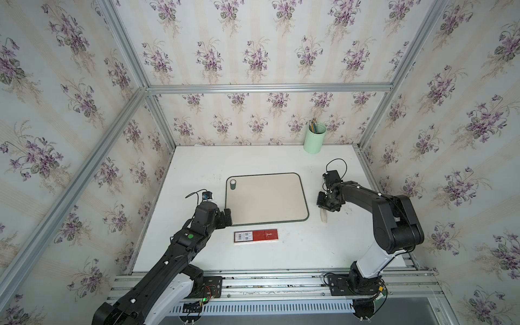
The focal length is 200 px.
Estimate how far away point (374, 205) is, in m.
0.51
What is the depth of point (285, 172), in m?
1.09
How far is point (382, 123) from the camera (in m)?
1.09
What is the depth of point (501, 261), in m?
0.58
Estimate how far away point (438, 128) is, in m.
0.78
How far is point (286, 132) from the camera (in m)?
1.21
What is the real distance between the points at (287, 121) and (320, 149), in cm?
27.1
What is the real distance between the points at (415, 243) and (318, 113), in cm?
79.6
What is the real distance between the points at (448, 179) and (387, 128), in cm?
40.0
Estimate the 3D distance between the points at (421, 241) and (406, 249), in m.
0.04
